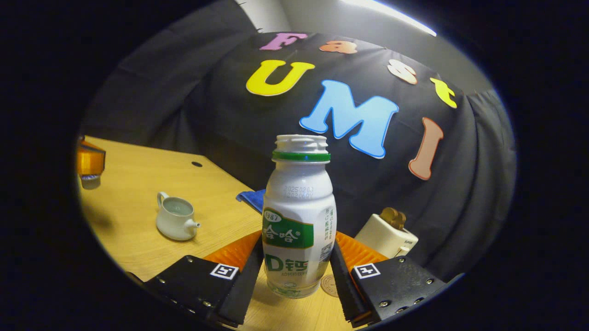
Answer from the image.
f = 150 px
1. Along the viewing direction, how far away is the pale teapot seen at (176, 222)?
That's 163 millimetres.
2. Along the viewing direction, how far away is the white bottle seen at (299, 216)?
That's 76 millimetres.
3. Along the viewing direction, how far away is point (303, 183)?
That's 83 millimetres.
